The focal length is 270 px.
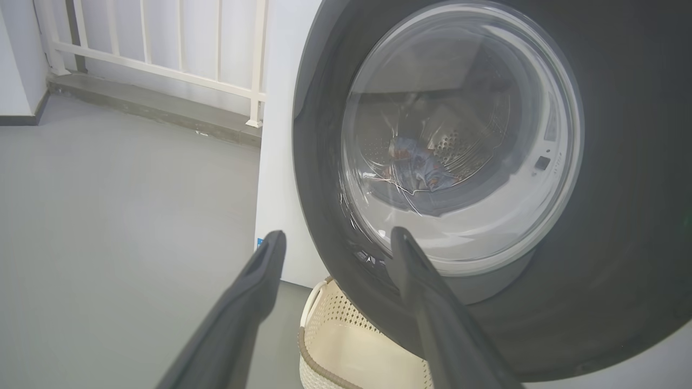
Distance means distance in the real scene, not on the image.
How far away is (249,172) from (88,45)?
100.8 centimetres

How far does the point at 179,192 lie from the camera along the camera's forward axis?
880 millimetres

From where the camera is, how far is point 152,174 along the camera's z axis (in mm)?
932

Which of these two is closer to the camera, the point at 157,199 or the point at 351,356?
the point at 351,356

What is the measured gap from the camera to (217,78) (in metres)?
1.128

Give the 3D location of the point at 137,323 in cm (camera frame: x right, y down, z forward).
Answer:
(-41.4, 26.7, 50.5)

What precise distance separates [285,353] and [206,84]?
1.123 m

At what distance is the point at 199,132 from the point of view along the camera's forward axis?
123.7 cm

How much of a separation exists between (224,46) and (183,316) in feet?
3.301

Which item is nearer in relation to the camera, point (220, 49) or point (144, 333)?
point (144, 333)

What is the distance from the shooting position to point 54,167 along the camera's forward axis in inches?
33.32

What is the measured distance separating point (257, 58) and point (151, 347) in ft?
3.309

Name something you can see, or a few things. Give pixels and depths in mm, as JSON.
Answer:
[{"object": "white railing", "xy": [166, 71], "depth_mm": 1137}]

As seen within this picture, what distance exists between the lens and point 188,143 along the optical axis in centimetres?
116.8

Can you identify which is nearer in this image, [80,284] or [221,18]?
[80,284]

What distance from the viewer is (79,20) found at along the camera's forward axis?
108.3cm

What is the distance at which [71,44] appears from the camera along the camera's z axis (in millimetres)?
1142

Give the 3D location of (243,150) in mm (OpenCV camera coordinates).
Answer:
(-469, -177, 1199)
